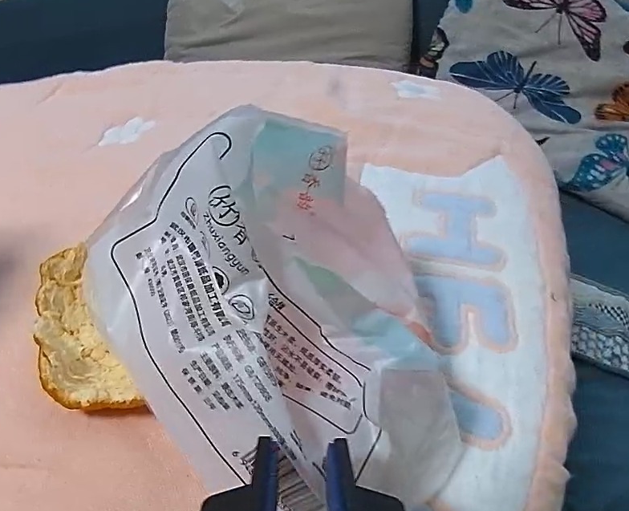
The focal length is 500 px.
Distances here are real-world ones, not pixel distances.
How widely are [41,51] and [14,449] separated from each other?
150.0 cm

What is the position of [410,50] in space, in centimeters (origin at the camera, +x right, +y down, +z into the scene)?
(20.5, -44.8, 99.1)

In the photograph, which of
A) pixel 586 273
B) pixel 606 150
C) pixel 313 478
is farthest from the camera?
pixel 606 150

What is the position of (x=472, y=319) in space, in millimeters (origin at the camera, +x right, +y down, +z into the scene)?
(65, 25, 195)

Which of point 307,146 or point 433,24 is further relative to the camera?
point 433,24

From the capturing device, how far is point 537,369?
6.92 inches

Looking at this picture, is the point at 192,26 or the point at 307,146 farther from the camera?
the point at 192,26

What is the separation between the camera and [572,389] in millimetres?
179

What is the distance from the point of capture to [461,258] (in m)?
0.223

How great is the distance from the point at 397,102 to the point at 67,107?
28.6 centimetres

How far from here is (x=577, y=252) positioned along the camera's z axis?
694 millimetres

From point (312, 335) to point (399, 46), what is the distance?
38.70 inches

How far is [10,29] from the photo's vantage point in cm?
125.5

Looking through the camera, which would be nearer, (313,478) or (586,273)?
(313,478)

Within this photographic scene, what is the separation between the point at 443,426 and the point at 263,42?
1.014 metres

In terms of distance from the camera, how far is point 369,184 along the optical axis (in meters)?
0.268

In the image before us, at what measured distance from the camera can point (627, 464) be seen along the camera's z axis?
0.418m

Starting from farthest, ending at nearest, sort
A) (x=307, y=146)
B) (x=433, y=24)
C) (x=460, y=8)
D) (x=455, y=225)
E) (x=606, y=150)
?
(x=433, y=24), (x=460, y=8), (x=606, y=150), (x=455, y=225), (x=307, y=146)

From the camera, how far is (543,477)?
0.463 ft

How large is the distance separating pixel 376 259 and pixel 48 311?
129 millimetres

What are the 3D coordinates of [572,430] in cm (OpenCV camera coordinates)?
(10.0, 6.4, 16.3)

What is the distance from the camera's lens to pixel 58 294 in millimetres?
183

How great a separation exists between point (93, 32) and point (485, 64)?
102.1cm
